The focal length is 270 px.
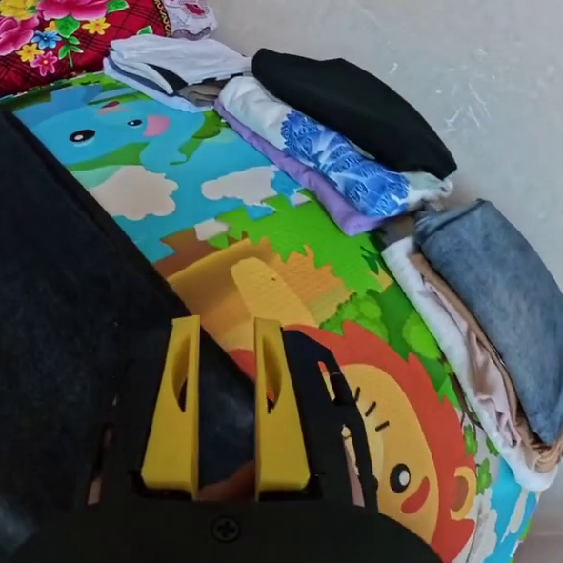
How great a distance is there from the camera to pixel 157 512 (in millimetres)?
36

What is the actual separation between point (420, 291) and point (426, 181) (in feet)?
0.653

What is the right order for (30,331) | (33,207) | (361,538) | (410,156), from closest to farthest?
(361,538), (30,331), (33,207), (410,156)

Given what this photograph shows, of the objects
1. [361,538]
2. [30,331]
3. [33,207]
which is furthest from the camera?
[33,207]

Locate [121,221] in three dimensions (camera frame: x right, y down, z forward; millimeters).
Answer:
(-236, -99, 353)

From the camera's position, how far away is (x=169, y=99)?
1.876ft

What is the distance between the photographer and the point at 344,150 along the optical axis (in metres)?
0.424

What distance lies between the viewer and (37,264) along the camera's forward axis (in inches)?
9.80

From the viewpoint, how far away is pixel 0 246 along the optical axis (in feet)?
0.779

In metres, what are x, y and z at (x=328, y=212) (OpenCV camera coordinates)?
(0.093, -0.134, 0.521)

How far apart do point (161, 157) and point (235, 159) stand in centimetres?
15.0

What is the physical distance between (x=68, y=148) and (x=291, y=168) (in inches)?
18.45

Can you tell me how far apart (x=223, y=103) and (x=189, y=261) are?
437mm

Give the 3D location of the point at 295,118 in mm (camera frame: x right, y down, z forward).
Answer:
(37, -303, 461)

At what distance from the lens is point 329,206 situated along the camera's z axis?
494 mm

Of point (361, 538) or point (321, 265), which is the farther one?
point (321, 265)

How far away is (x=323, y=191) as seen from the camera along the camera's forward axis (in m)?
0.487

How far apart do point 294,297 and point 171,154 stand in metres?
0.375

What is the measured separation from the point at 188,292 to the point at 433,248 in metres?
0.395

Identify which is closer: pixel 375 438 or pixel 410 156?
pixel 375 438

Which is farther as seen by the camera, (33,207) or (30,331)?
(33,207)

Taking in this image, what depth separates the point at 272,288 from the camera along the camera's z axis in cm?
37.5

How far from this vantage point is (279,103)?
0.492 metres
